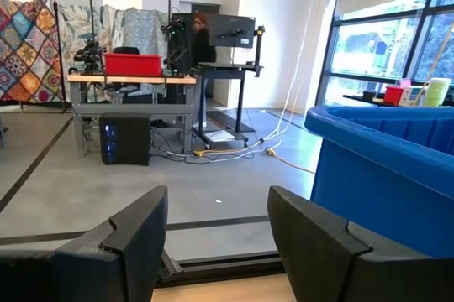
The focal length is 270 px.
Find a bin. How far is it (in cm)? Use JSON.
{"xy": [384, 184], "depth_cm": 17.8}
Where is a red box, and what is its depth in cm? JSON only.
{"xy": [124, 64], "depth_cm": 261.6}
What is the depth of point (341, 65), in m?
4.834
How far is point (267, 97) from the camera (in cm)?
526.7
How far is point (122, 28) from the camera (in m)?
4.740
